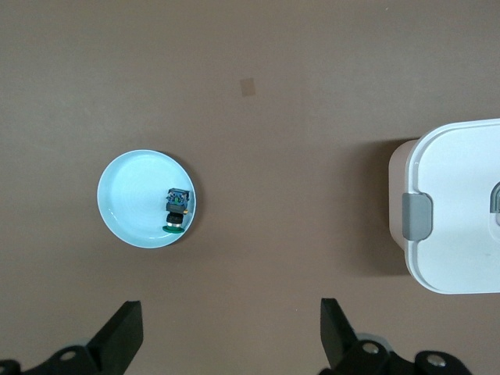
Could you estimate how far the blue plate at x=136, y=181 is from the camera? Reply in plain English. The blue plate at x=136, y=181 has a depth from the camera of 57.2 cm.
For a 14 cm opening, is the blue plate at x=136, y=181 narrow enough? No.
